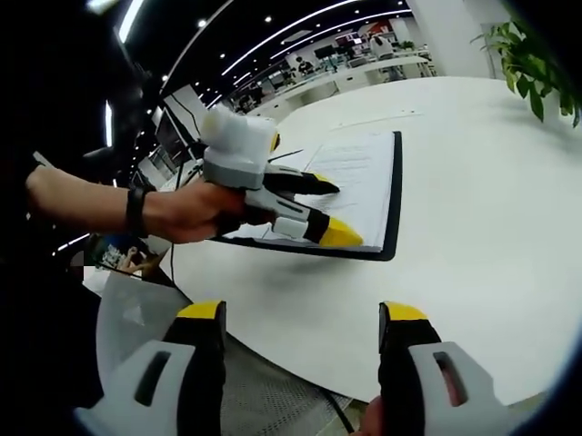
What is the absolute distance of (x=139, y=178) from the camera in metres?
1.112

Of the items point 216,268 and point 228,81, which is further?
point 228,81

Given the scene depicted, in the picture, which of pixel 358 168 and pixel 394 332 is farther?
pixel 358 168

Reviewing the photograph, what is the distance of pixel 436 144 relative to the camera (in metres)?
0.270

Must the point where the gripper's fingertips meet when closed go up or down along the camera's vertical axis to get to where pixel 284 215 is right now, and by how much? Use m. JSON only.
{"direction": "up", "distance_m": 0.068}

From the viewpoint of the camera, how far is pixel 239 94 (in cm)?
445.3

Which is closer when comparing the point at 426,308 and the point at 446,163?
the point at 426,308

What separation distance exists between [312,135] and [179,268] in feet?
1.821

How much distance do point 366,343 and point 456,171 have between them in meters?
0.270

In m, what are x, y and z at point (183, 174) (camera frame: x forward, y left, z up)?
(0.597, 0.419, 0.172)

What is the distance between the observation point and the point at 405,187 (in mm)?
246

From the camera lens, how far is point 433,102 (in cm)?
39.1

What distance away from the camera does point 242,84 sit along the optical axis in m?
4.340

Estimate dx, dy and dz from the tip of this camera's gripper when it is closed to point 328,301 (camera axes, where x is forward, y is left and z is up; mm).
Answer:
(69, -29, -24)

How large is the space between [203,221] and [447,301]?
26.0 centimetres

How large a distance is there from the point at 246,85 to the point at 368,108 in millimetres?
5494

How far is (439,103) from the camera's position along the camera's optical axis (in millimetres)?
371

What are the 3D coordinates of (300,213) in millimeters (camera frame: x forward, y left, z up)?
(191, -3, 9)

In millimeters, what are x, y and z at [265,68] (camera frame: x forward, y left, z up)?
(4220, 958, 4471)

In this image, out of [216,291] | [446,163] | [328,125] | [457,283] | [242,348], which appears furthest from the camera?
[328,125]

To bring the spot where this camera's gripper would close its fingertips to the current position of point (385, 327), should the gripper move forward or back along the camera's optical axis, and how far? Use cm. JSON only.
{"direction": "back", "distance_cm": 4.4}

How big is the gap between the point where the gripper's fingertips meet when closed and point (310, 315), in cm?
7.8

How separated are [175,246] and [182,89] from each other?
5.089 meters

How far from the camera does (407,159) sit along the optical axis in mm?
283

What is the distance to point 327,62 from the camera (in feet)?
13.231

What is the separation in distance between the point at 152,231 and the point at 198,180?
8.6 cm

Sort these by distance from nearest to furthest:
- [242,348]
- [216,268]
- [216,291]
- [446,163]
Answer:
[242,348] → [446,163] → [216,291] → [216,268]
